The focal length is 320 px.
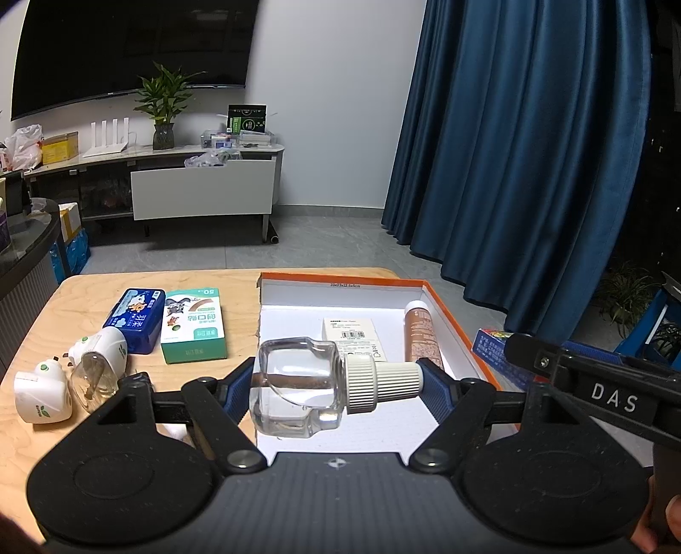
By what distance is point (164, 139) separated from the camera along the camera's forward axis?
3.853ft

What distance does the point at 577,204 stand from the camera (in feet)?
2.69

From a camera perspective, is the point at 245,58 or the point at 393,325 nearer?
the point at 393,325

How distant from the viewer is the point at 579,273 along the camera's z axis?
31.30 inches

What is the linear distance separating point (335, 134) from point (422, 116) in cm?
50.4

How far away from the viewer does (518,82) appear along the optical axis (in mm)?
928

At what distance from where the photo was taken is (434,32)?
4.005 ft

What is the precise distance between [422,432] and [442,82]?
1.62m

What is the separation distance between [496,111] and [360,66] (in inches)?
32.73

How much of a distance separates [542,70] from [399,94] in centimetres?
95.9

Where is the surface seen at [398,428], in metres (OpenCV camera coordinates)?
(0.058, 0.132, 0.285)

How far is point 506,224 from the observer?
1.11m

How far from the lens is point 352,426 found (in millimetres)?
281

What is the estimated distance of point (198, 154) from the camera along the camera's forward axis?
117.0cm

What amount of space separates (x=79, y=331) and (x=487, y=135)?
4.753ft

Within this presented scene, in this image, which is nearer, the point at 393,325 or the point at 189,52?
the point at 393,325

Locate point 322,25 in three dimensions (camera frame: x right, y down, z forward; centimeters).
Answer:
(-8.6, -142.5, 125.3)

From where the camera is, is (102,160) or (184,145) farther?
(184,145)

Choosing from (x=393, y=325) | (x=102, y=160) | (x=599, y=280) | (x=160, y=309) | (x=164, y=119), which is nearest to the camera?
(x=160, y=309)

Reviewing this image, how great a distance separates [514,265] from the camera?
116.2 cm

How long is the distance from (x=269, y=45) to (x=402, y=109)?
853 mm

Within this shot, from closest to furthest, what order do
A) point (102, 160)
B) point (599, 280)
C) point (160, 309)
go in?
point (160, 309) < point (599, 280) < point (102, 160)

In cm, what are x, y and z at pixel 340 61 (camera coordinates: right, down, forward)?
(1.2, -125.7, 140.0)
